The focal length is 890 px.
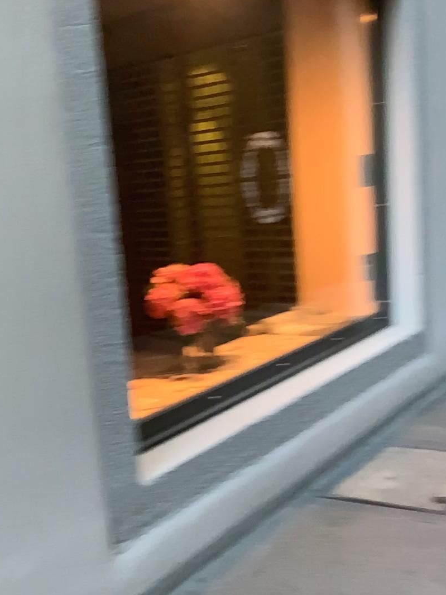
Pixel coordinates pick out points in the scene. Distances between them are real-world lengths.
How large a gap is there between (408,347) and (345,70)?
138 centimetres

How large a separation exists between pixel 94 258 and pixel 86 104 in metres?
0.39

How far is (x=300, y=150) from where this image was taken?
15.0 feet

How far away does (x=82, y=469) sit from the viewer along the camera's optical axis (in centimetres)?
227

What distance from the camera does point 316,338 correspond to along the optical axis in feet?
12.7

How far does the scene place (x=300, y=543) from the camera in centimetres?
288

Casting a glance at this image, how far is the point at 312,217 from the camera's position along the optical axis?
4599 millimetres

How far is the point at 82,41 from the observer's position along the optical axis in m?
2.27

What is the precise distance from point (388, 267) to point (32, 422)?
271 centimetres

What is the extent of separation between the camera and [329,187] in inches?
179

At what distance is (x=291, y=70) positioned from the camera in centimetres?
451

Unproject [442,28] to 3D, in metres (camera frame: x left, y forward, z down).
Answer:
(-1.08, 4.52, -1.32)

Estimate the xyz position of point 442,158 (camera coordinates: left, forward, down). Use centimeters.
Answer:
(-112, 465, -70)

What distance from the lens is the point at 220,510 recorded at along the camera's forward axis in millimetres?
2855

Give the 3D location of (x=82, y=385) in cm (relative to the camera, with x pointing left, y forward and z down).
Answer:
(36, 229, 23)
